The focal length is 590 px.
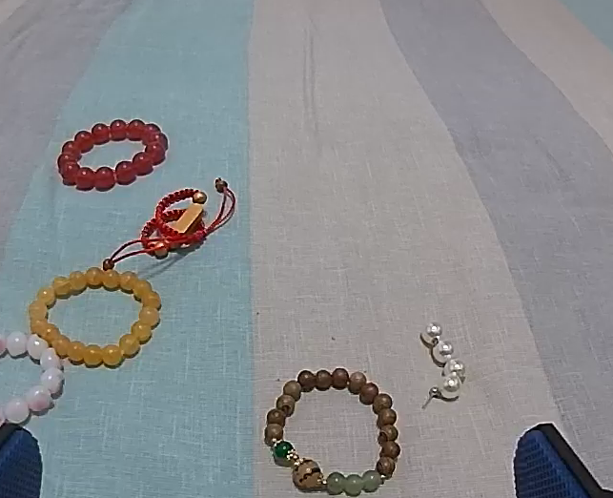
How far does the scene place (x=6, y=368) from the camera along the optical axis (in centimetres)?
25.5

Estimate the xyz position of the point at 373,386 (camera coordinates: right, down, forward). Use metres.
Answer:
(0.030, 0.062, 0.257)

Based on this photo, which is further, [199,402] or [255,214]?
[255,214]

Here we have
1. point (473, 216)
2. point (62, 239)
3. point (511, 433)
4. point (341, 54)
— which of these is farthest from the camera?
point (341, 54)

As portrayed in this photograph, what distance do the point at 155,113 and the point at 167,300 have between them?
0.187m

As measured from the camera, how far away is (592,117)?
478 mm

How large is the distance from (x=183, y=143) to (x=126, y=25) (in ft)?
0.830

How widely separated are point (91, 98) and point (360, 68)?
9.20 inches

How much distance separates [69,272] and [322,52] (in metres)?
0.329

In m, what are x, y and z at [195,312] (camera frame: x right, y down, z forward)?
(-0.055, 0.032, 0.290)

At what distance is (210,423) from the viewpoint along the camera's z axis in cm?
24.6

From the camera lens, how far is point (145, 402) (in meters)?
0.251

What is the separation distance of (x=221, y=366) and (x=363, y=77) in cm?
31.2

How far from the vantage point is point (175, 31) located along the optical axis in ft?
1.797

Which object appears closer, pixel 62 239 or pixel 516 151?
pixel 62 239

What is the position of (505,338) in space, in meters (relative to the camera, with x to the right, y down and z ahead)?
(0.104, 0.046, 0.291)

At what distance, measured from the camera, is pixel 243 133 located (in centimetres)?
40.7

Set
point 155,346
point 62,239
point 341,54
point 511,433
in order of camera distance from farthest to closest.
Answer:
1. point 341,54
2. point 62,239
3. point 155,346
4. point 511,433

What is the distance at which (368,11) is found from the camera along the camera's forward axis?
0.623 metres

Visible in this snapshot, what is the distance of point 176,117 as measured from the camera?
1.375 ft

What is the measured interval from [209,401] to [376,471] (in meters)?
0.080

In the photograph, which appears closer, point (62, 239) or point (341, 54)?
point (62, 239)

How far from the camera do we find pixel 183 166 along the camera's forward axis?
37.4 centimetres
